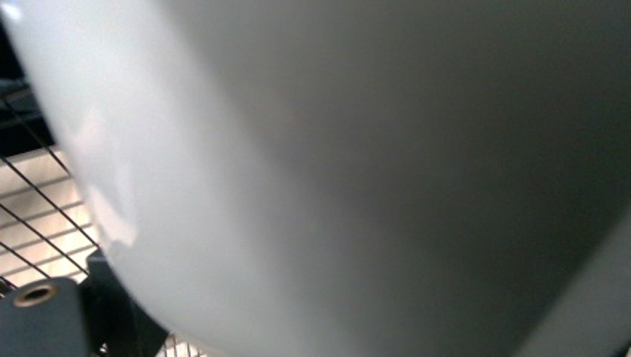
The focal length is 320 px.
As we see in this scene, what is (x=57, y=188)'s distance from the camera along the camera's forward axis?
12.88 inches
